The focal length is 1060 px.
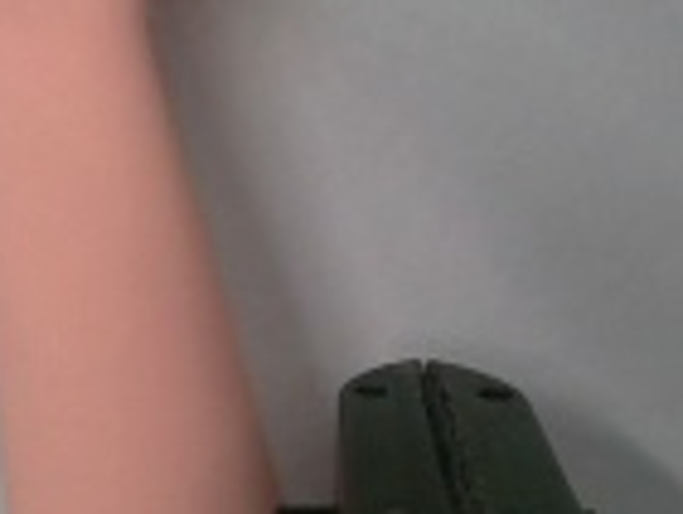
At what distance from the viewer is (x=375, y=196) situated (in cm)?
12.1

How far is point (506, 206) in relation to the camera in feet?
0.391

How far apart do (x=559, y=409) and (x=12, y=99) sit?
0.063m

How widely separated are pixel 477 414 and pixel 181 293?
2.7cm

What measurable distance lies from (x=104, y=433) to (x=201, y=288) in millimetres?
15

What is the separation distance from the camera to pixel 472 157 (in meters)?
0.121

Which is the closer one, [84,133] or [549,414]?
[84,133]

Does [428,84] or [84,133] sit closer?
[84,133]

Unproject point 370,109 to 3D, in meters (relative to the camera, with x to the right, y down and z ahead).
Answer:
(0.003, -0.017, 0.124)

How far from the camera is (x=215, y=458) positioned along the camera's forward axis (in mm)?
86

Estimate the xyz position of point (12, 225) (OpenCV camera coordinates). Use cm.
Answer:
(-2.7, -0.2, 8.7)

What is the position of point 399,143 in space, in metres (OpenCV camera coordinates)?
(0.007, -0.013, 0.123)

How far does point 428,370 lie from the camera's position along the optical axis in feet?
0.373

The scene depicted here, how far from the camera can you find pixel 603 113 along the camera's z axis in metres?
0.122

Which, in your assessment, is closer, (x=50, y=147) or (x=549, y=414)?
(x=50, y=147)

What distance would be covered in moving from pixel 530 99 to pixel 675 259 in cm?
2.4

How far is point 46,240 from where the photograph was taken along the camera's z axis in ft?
0.282

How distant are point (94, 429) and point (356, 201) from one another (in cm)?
4.8

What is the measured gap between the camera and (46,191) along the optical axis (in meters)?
0.087

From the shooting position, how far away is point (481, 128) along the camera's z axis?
12.2cm
